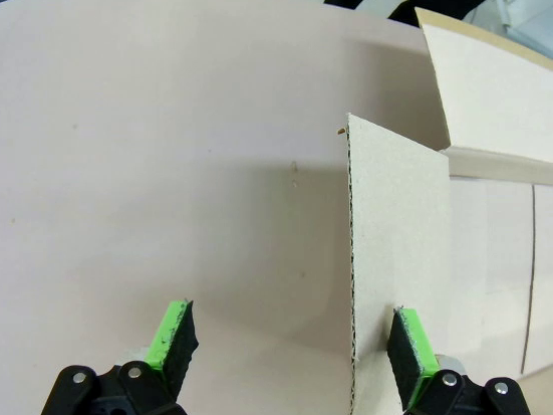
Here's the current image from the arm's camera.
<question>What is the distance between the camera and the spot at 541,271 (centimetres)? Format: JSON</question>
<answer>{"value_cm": 36.4}</answer>
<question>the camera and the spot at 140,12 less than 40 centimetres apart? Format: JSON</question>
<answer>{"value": true}</answer>
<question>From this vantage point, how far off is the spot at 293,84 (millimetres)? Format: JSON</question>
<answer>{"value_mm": 314}</answer>
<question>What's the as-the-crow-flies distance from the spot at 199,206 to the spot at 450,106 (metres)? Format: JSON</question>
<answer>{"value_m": 0.206}</answer>
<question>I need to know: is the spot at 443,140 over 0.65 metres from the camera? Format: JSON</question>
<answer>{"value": false}</answer>
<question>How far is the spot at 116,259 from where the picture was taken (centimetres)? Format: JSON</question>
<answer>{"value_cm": 27.6}</answer>
